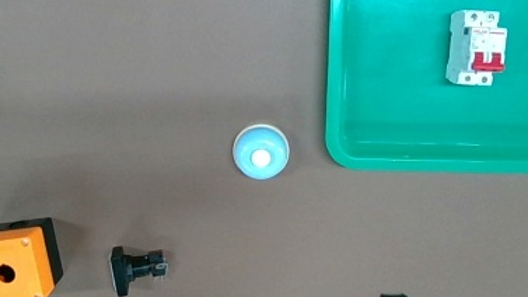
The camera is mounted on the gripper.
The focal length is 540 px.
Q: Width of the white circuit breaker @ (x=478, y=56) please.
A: ~57 mm.
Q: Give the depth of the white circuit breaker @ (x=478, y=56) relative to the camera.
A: ~538 mm.
